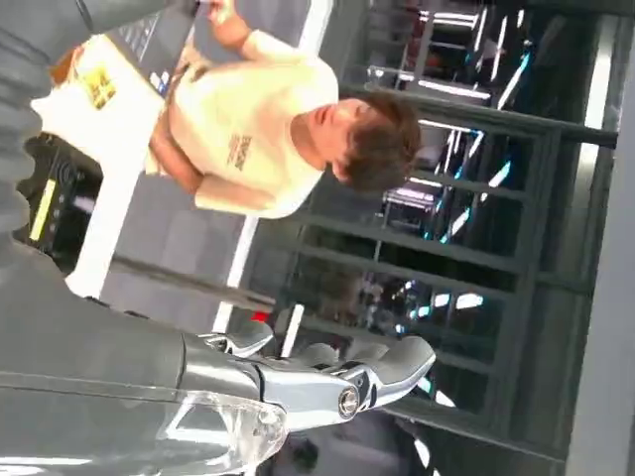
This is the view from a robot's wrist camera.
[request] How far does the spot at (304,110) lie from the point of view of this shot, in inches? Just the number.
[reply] 39.2
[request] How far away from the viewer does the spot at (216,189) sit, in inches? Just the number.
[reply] 42.2
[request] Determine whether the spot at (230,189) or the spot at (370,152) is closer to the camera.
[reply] spot at (370,152)
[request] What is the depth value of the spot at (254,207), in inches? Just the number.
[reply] 41.5
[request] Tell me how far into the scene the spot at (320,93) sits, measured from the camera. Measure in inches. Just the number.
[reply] 40.0
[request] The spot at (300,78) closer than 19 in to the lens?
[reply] no
